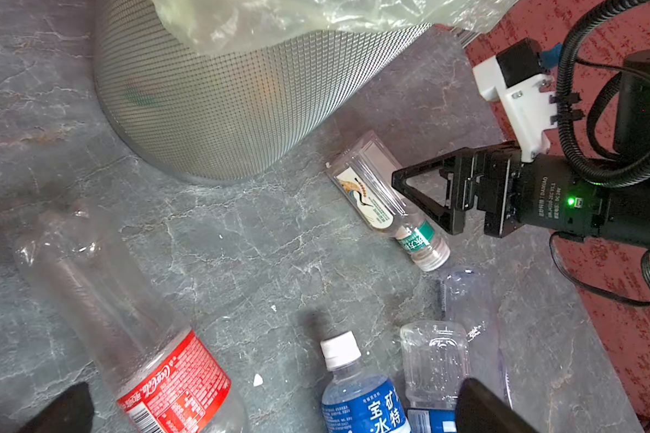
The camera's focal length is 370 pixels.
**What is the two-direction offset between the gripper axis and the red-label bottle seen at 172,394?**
left: 0.060 m, down: 0.119 m

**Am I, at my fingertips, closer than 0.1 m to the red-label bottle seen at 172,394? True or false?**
false

